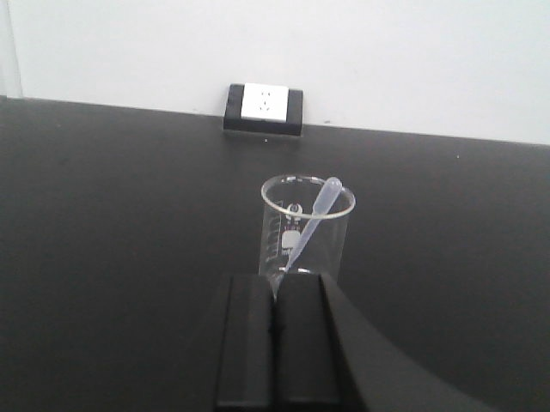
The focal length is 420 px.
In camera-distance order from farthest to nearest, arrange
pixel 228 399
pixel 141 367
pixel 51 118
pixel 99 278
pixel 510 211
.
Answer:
1. pixel 51 118
2. pixel 510 211
3. pixel 99 278
4. pixel 141 367
5. pixel 228 399

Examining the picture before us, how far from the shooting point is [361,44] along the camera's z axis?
0.800m

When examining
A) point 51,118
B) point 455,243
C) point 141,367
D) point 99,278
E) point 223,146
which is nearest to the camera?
point 141,367

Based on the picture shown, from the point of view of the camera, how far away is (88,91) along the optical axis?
2.795 feet

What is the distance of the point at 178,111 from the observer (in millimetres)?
864

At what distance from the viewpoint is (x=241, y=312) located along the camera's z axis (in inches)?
3.71

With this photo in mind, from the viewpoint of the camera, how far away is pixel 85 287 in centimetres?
36.0

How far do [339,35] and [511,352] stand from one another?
0.626 meters

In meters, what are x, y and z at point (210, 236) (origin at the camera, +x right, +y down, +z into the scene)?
(-0.067, 0.047, 0.449)

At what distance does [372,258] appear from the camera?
1.434 feet

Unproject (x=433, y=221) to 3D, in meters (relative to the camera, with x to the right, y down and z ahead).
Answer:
(0.197, 0.037, 0.524)

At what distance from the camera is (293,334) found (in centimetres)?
8.8

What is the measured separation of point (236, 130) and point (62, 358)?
21.53 inches

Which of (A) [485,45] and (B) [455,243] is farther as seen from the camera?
(A) [485,45]

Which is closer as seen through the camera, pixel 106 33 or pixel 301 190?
pixel 301 190

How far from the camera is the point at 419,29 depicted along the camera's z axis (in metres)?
0.786

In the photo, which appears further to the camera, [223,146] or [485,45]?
[485,45]

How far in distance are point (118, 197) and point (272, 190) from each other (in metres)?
0.240

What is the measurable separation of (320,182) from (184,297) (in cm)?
15.2

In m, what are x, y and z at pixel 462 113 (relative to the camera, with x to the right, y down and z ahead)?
(0.377, -0.157, 0.850)

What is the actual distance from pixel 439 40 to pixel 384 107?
0.153 metres

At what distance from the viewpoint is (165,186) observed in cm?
54.7
